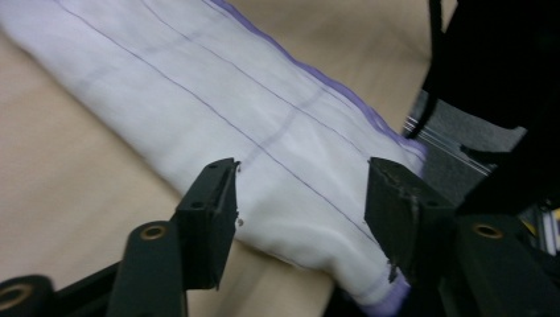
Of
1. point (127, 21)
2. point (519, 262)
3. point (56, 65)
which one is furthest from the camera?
point (127, 21)

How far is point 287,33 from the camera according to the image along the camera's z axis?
25.5cm

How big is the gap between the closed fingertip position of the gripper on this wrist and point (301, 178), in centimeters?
5.7

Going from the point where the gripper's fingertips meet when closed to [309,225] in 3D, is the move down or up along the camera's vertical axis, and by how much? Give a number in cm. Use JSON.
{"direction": "down", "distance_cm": 2.8}

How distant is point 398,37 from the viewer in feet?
1.00

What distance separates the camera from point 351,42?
0.900 feet

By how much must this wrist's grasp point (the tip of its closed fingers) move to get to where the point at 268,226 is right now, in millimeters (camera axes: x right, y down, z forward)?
(-15, 27, 34)

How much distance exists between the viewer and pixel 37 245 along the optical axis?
0.383 feet

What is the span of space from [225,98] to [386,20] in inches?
9.26

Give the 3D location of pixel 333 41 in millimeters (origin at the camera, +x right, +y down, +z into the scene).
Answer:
(50, -109, 267)

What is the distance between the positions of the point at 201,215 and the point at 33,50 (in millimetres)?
185

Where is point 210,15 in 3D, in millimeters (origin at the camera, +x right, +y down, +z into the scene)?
(-59, -121, 241)

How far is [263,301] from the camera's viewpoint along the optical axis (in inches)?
4.99

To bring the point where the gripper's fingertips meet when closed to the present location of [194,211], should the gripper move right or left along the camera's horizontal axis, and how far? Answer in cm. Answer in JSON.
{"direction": "left", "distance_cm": 3.0}

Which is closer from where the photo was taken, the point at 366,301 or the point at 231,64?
the point at 366,301

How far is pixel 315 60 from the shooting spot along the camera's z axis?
0.797 feet

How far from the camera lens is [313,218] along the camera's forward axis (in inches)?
6.18

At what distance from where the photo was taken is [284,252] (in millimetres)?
142

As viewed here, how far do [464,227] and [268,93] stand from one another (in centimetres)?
16.2

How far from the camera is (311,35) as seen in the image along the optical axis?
0.26 m

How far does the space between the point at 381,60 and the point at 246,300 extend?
0.24m

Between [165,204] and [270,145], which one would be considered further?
[270,145]

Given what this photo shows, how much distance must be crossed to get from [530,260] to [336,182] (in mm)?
121

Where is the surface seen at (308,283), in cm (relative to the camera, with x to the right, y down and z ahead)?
(1.4, 6.0, 13.7)

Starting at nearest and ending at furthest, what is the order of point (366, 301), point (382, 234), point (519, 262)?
point (519, 262)
point (382, 234)
point (366, 301)

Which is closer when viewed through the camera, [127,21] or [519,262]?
[519,262]

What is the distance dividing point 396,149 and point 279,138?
0.09 m
